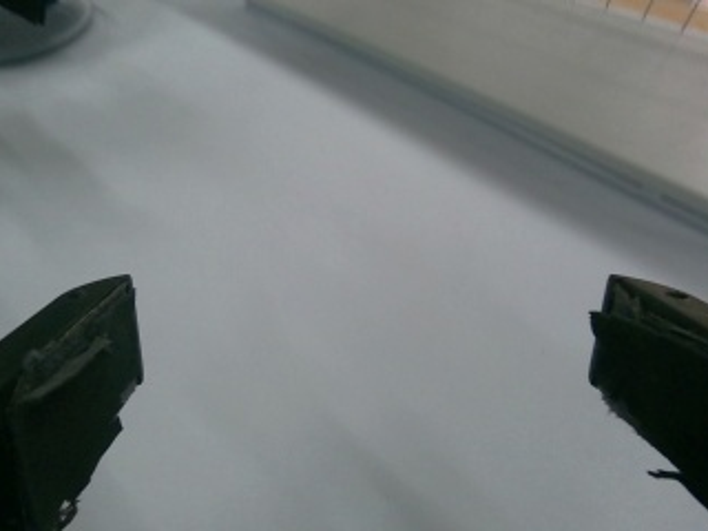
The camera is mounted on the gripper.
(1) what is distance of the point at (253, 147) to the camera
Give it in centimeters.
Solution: 26.9 centimeters
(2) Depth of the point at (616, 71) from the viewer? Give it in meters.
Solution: 0.294 meters
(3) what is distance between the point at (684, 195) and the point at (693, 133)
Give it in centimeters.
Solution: 4.2 centimeters
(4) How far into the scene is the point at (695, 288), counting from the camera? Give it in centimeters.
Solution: 21.0 centimeters
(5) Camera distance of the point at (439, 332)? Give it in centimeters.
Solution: 19.4 centimeters
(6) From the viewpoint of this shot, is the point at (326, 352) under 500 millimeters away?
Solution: yes
